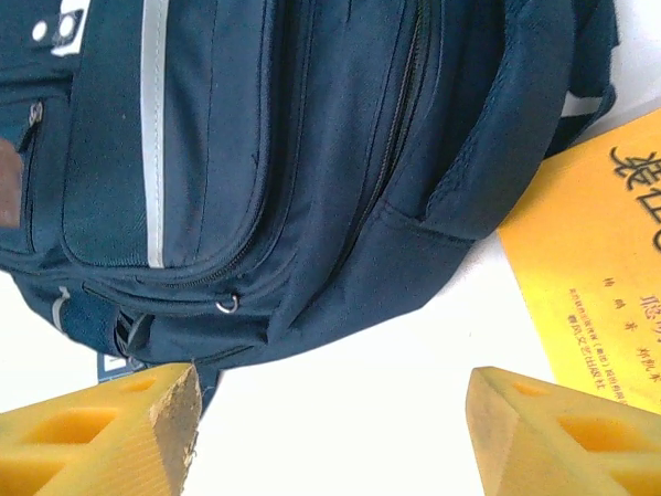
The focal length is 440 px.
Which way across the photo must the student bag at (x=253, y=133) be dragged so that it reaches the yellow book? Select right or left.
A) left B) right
B
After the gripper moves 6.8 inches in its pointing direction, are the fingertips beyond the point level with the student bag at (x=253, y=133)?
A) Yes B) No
A
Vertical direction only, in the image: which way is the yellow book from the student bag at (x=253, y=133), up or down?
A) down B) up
A
